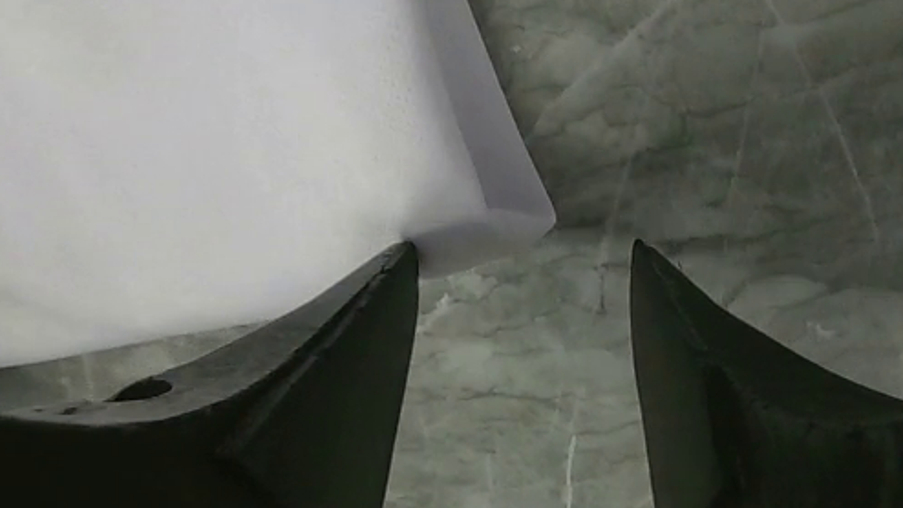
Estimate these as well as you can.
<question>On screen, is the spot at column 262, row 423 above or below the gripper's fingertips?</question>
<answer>The spot at column 262, row 423 appears below the gripper's fingertips in the image.</answer>
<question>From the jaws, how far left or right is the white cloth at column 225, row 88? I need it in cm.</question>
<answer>6 centimeters to the left, approximately.</answer>
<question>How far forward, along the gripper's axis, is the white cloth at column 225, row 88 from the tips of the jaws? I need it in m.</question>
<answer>0.03 meters more.</answer>
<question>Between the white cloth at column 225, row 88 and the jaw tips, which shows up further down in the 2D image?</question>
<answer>In the 2D image, the jaw tips appear further down.</answer>
